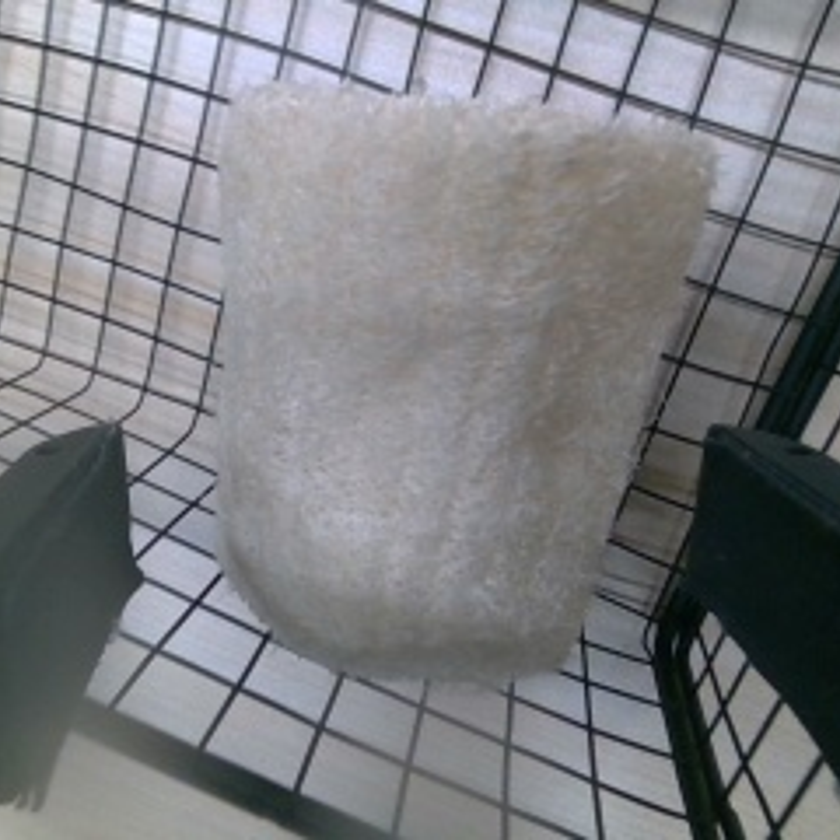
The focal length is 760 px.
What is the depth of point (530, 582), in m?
0.10
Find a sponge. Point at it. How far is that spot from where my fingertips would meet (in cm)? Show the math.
Where the fingertips would meet: at (401, 478), depth ≈ 11.2 cm
Sponge: at (460, 236), depth ≈ 8.2 cm
Forward = object depth − fingertip depth = 8.2 − 11.2 = -3.0 cm
Right of the fingertips ≈ 0.4 cm
Down from the fingertips ≈ -2.8 cm
Straight-line distance = √(forward² + right² + down²) = √((-3.0)² + 0.4² + (-2.8)²) = 4.1 cm
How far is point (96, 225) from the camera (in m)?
0.17
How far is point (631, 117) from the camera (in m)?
0.13
